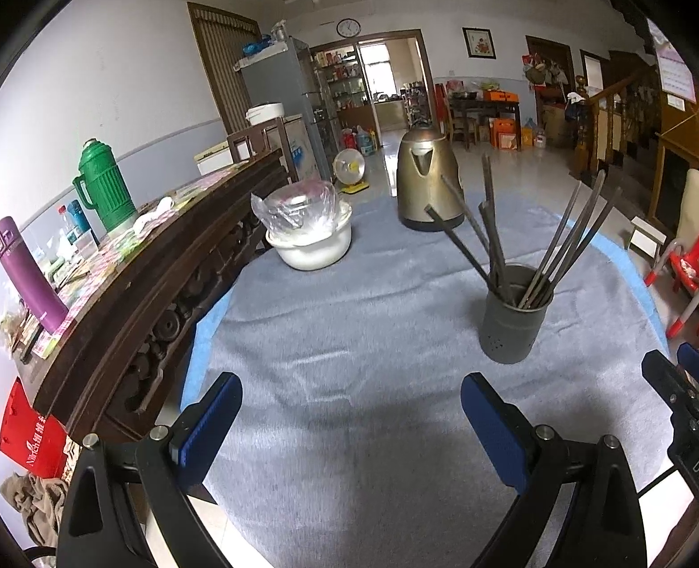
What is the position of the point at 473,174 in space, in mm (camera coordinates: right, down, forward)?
(1276, -1149, 2477)

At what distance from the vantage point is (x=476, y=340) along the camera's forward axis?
33.7cm

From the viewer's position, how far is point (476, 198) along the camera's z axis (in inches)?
26.37

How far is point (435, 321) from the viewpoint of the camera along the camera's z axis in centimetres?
38.0

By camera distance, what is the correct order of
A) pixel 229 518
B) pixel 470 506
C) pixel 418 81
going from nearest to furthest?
pixel 470 506 → pixel 229 518 → pixel 418 81

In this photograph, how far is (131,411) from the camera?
30.6 centimetres

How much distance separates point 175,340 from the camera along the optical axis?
0.441m

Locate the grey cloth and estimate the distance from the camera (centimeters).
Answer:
(372, 313), 42.1 centimeters

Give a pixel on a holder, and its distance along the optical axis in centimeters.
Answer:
(515, 328), 25.4 centimeters

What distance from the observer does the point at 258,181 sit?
2.489ft

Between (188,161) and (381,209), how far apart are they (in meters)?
1.722

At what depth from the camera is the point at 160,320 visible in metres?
0.409

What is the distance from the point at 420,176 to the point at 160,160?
68.43 inches

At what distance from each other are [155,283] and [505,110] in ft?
14.642

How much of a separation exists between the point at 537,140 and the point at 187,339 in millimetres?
4879

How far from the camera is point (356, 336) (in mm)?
394

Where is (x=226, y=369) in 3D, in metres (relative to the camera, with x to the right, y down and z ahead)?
(-0.197, 0.134, 0.389)

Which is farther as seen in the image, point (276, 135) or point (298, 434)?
point (276, 135)

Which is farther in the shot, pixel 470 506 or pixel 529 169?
pixel 529 169
